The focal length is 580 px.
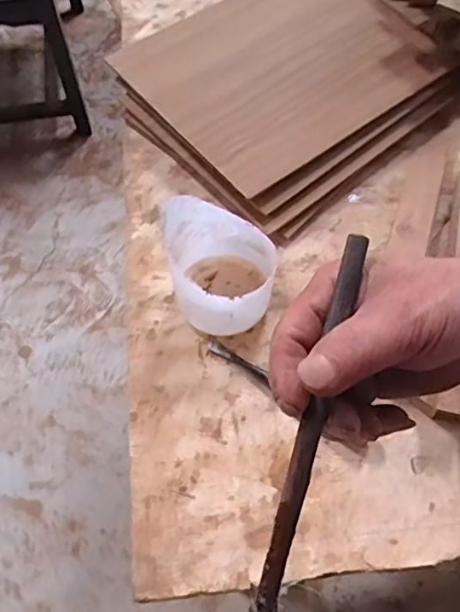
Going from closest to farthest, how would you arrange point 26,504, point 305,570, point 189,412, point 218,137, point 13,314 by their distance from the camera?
1. point 305,570
2. point 189,412
3. point 218,137
4. point 26,504
5. point 13,314

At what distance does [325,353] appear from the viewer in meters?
0.243

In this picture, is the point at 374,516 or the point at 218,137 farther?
the point at 218,137

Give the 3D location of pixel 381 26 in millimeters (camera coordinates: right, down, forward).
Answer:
(188, -345, 722)

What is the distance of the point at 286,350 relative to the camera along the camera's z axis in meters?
0.257

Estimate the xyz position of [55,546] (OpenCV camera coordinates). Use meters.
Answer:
(-0.348, 0.481, 1.167)

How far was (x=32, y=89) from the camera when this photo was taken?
173.0 cm

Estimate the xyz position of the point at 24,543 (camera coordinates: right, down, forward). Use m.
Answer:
(-0.410, 0.475, 1.172)

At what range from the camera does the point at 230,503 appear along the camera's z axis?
19.76 inches

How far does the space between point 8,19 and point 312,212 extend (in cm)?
107.5

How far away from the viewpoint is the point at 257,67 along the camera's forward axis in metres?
0.671

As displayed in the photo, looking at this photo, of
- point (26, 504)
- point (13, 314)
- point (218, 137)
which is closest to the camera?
point (218, 137)

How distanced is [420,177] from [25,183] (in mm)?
1191

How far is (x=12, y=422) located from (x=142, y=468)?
2.840 feet

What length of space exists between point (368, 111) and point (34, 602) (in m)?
1.057

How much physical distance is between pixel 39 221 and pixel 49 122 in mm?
292

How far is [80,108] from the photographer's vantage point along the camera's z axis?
5.182 ft

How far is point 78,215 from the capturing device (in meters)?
1.539

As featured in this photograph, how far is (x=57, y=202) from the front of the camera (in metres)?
1.546

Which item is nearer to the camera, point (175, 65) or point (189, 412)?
point (189, 412)

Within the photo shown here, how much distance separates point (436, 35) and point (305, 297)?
0.579m

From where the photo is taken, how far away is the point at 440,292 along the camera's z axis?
0.844 ft

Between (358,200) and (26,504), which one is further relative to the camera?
(26,504)
